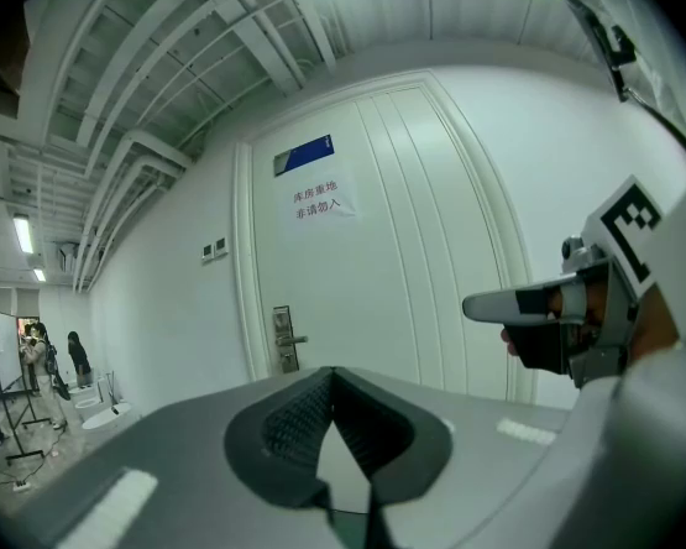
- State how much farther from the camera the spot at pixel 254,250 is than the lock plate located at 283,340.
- Roughly 12 cm.
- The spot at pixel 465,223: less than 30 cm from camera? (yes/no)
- No.
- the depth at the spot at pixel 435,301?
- Roughly 56 cm.
